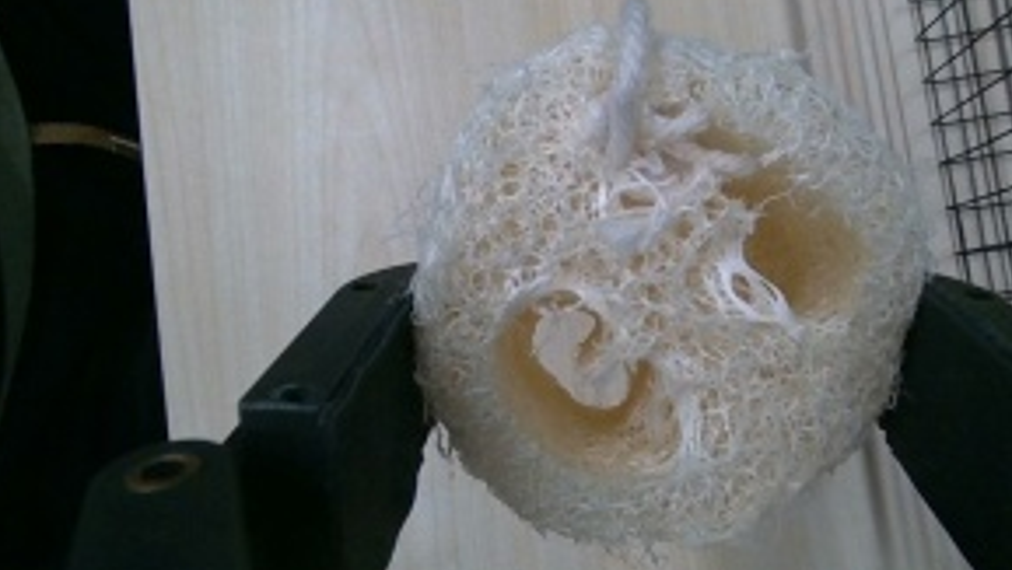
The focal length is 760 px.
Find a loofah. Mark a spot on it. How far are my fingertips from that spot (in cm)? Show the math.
Where the fingertips would meet: at (643, 302), depth ≈ 11.2 cm
Loofah: at (670, 278), depth ≈ 7.9 cm
Forward = object depth - fingertip depth = 7.9 - 11.2 = -3.3 cm
Right of the fingertips ≈ 0.0 cm
Down from the fingertips ≈ -0.4 cm
Total distance = √(forward² + right² + down²) = √((-3.3)² + 0.0² + (-0.4)²) = 3.3 cm
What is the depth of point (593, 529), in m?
0.09
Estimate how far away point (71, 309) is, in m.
0.33
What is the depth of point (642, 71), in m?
0.08
